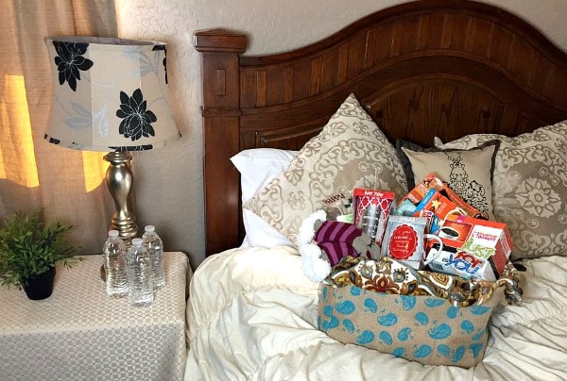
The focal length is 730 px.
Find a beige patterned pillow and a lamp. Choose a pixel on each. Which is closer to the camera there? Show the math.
Beige patterned pillow: pixel (330, 170), depth: about 208.1 cm
Lamp: pixel (111, 107), depth: about 184.0 cm
Compare the depths: 184.0 < 208.1
Closer to the camera: lamp
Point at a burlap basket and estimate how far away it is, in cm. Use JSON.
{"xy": [406, 324], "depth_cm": 166.5}
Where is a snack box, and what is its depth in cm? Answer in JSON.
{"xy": [472, 248], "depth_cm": 174.5}
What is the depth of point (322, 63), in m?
2.248
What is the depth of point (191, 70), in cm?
222.1
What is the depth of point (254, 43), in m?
2.238
